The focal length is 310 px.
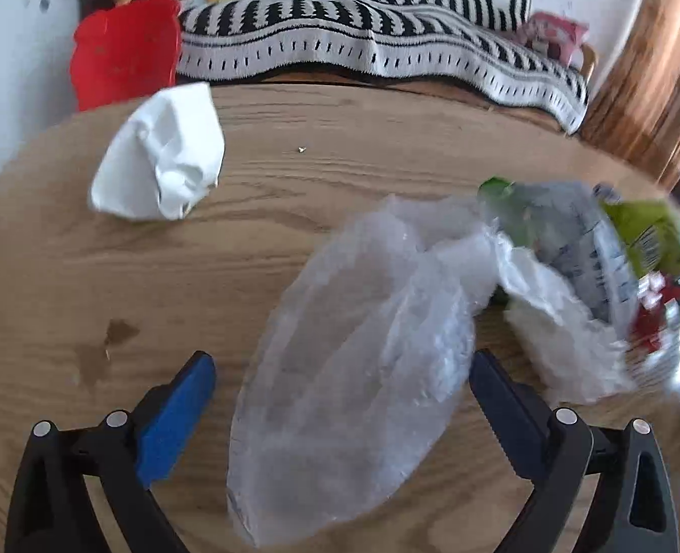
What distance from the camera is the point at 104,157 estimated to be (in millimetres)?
116

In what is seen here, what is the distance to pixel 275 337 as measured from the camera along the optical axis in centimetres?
12.8

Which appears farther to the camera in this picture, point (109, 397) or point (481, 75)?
point (481, 75)

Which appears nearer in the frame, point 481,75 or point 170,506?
point 170,506

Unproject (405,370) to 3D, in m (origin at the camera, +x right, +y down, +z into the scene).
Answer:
(0.023, 0.033, 0.104)

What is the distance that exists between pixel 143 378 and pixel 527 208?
0.209 m

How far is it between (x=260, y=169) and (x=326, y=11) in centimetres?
74.6

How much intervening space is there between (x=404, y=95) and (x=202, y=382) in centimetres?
33.3

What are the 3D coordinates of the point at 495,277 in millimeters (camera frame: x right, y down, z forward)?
(63, 1, 115)

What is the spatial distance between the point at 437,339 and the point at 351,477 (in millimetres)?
60

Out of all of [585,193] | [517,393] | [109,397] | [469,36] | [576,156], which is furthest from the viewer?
[469,36]

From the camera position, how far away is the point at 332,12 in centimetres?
60.2

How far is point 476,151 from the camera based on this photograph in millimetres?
247

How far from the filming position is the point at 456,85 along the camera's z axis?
0.750m

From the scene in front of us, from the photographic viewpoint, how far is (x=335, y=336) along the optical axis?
125 mm

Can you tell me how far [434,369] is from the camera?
0.104m

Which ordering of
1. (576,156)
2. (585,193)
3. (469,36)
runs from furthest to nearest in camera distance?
(469,36)
(576,156)
(585,193)

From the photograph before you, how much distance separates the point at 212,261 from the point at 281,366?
6.5 cm

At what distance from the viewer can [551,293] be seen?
11.1cm

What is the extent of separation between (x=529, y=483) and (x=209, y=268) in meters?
0.186

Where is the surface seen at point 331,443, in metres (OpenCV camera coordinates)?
(-0.003, 0.060, 0.101)

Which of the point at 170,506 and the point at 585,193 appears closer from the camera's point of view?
the point at 170,506

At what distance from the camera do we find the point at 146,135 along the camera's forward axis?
0.118 meters
